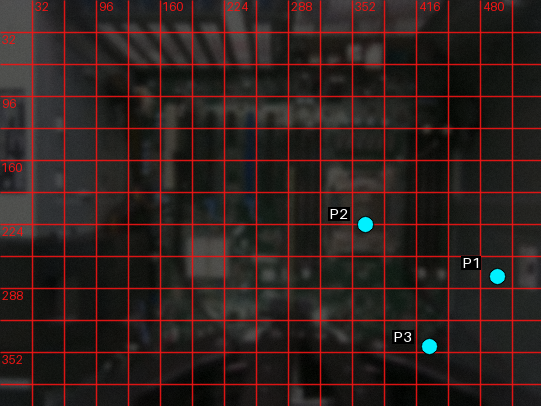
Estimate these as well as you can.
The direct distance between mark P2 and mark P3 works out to 6 inches.
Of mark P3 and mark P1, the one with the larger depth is mark P3.
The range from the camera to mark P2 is 14 inches.
